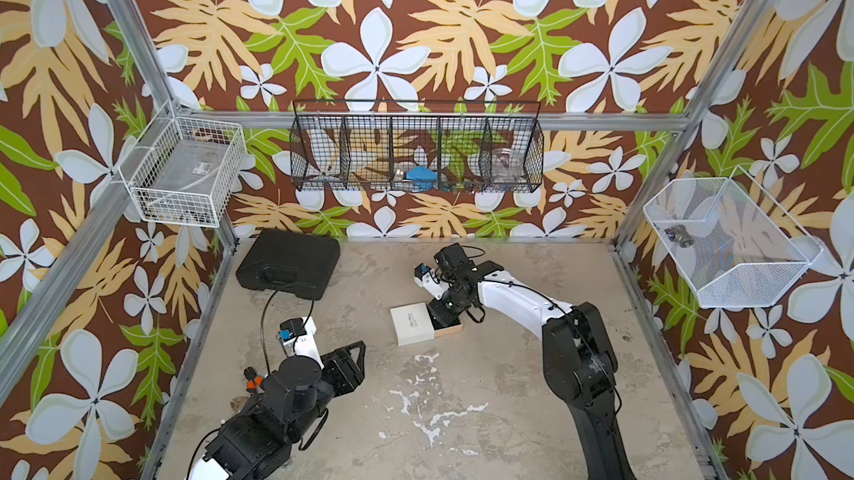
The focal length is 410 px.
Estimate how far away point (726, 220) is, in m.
0.848
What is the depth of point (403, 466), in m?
0.833
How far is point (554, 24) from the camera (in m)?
0.802
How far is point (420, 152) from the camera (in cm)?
101.0
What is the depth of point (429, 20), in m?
0.798
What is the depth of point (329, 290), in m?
1.121
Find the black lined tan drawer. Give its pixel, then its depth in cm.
(454, 325), 100.8 cm
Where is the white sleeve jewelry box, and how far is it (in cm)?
(412, 322), 100.7 cm
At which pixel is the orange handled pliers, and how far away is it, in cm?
(252, 380), 93.3 cm
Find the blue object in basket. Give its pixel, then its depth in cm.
(422, 177), 95.6 cm
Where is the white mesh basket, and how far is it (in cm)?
(732, 245), 83.4 cm
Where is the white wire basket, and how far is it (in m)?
(184, 168), 0.868 m
